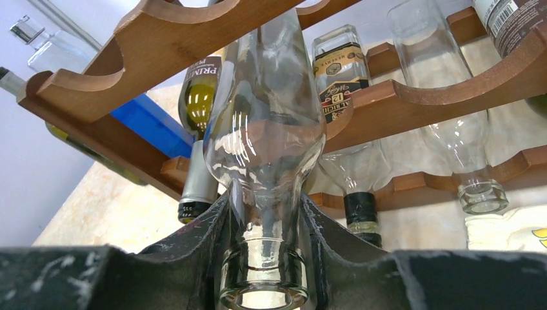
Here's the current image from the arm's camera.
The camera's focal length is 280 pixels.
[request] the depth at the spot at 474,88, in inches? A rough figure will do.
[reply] Approx. 6 in
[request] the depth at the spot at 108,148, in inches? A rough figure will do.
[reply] Approx. 9 in
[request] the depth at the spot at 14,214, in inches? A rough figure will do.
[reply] Approx. 29 in
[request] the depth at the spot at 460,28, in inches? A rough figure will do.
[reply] Approx. 13 in
